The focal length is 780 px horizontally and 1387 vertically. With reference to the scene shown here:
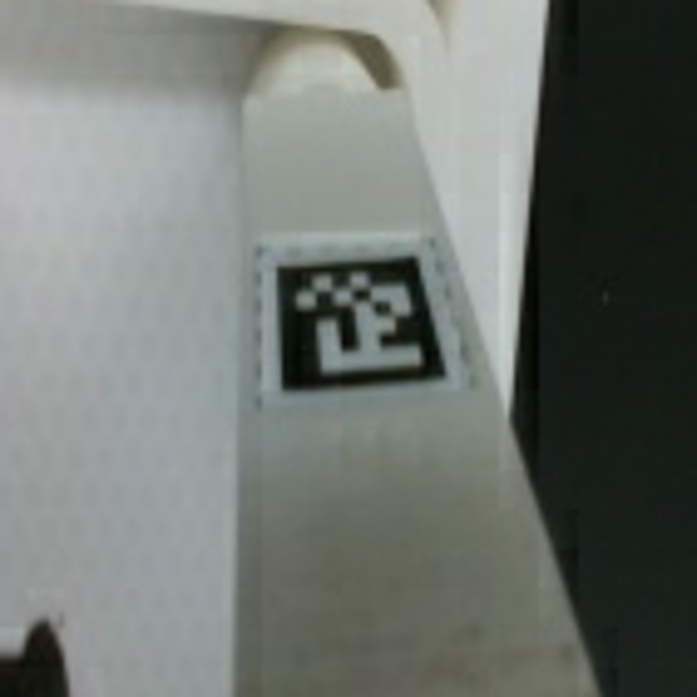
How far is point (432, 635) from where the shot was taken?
7.3 cm

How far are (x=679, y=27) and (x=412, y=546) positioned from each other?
0.497 feet

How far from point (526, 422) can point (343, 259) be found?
4.38 inches

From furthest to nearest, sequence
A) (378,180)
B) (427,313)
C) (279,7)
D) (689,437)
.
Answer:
(689,437)
(279,7)
(378,180)
(427,313)

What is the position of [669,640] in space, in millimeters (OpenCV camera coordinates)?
(96, 49, 236)

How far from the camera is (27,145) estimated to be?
177 mm

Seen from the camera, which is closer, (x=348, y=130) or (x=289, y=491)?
(x=289, y=491)

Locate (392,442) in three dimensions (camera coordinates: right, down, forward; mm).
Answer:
(5, 6, 90)

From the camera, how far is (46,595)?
201 millimetres

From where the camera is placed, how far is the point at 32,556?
0.651 feet

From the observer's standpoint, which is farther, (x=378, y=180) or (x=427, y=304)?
(x=378, y=180)

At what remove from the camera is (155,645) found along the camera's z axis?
0.209m

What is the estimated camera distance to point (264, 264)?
0.375 ft

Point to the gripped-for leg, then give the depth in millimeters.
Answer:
(383,501), 84 millimeters

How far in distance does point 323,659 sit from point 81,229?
0.130 m

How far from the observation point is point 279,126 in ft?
0.482

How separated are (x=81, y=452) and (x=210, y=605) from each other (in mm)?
41

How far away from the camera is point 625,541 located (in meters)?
0.226
